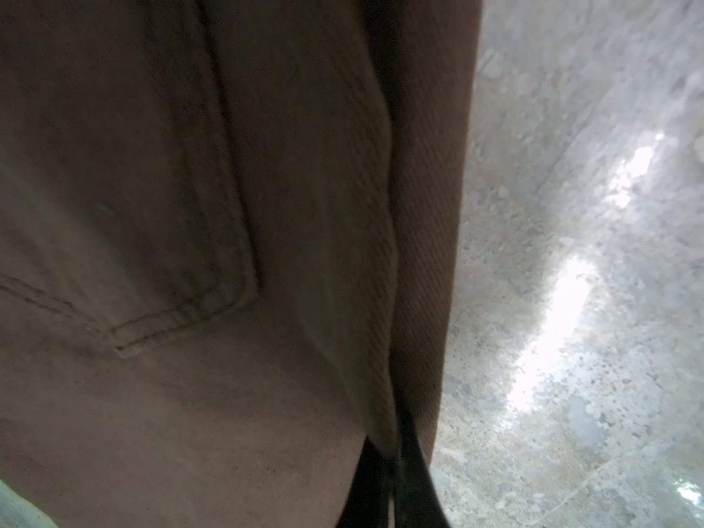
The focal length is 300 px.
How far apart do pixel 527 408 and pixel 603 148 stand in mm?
74

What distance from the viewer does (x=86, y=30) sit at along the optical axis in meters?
0.08

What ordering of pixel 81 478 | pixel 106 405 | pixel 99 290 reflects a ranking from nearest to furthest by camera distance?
pixel 99 290
pixel 106 405
pixel 81 478

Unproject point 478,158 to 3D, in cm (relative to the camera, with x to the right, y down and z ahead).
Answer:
(3.1, -2.4, 6.8)

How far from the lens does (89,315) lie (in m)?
0.12

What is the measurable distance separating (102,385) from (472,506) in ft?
0.52

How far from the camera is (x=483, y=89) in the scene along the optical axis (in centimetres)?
6.2

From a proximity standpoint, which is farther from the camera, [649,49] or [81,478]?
[81,478]

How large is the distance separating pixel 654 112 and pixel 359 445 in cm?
12.6

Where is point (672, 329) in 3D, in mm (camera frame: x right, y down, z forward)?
(82, 16, 65)

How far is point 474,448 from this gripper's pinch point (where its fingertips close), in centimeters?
3.7

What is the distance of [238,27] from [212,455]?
0.15 metres

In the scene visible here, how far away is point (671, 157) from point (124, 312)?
0.16 meters

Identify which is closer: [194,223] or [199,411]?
[194,223]

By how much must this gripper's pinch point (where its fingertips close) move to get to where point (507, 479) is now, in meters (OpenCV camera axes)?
(0.046, 0.026, 0.010)

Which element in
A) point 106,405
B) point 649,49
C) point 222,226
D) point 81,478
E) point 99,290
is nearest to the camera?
point 649,49

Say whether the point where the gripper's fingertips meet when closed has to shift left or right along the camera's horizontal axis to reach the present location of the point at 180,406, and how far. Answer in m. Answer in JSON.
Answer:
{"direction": "left", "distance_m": 0.078}

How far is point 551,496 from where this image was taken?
0.10m

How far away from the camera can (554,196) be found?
0.07m

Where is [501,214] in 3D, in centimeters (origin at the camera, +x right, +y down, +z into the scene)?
(3.8, -1.2, 7.1)

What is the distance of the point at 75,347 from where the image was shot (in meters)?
0.13

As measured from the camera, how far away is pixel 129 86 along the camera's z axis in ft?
0.26

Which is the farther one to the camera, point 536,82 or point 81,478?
point 81,478

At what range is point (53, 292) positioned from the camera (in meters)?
0.12

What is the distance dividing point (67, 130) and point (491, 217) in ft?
0.37

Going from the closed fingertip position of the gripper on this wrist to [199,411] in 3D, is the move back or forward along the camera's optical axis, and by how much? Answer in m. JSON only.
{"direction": "forward", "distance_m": 0.032}

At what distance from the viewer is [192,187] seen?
84mm
